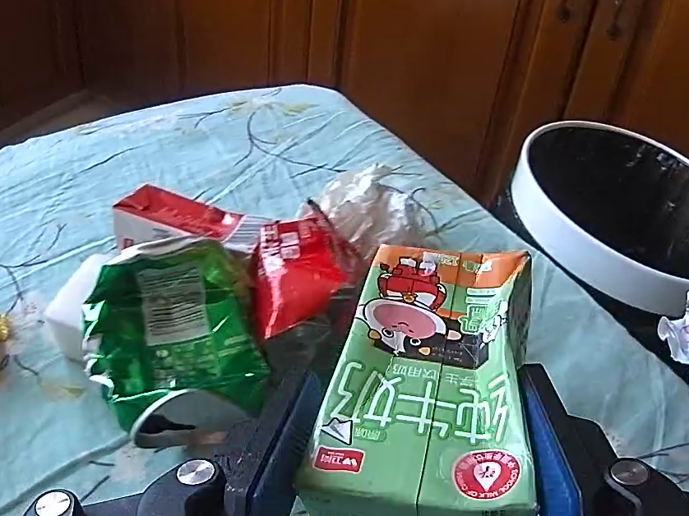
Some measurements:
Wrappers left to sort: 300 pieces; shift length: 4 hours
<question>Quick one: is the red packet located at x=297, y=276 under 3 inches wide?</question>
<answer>yes</answer>
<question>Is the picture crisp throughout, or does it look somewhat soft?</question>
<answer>It looks somewhat soft, with fine details a little smeared.</answer>
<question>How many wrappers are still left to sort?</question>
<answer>300 pieces</answer>
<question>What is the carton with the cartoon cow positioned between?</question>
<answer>It is between the two jaws of the gripper.</answer>
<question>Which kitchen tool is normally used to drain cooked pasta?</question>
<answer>A colander</answer>
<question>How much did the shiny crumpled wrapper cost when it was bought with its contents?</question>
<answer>The photo can't show that.</answer>
